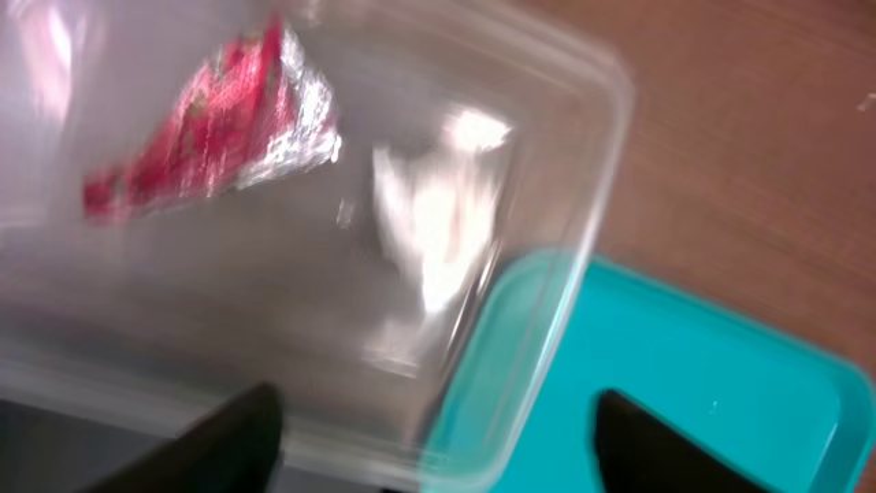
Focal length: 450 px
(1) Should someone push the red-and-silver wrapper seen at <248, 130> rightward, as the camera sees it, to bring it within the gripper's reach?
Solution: yes
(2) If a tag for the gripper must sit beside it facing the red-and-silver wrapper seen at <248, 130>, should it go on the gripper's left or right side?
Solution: left
